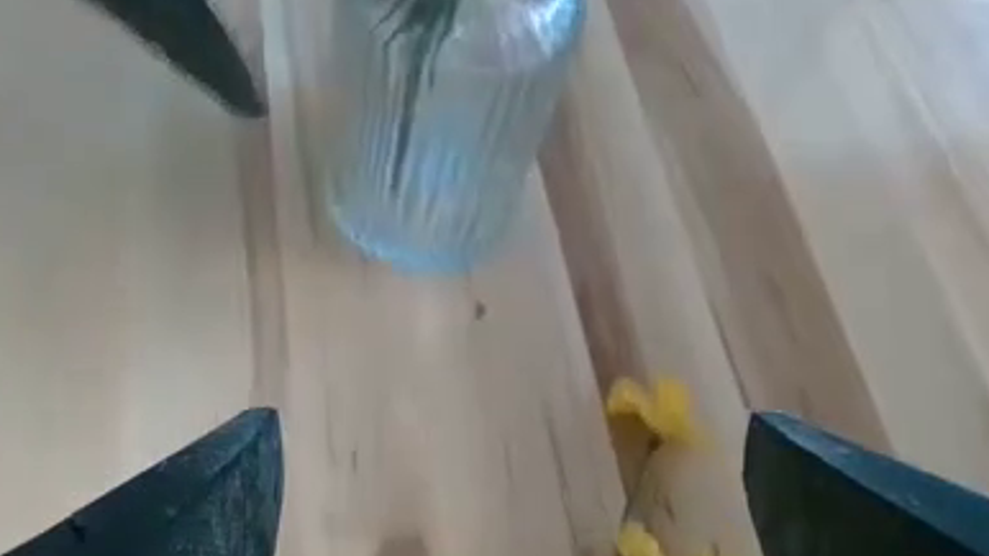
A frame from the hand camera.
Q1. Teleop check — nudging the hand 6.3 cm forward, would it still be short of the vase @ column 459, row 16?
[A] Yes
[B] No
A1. [A]

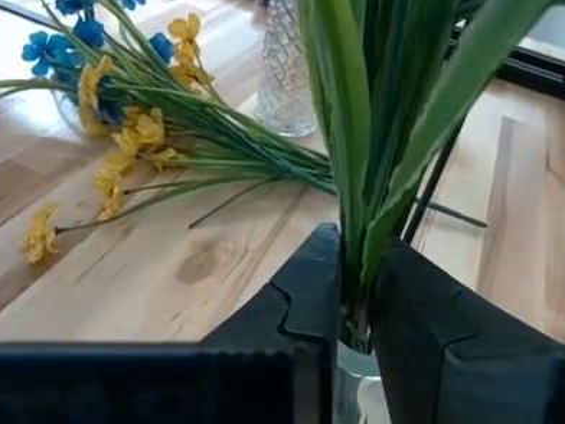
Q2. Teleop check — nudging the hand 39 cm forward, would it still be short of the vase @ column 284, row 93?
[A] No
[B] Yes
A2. [A]

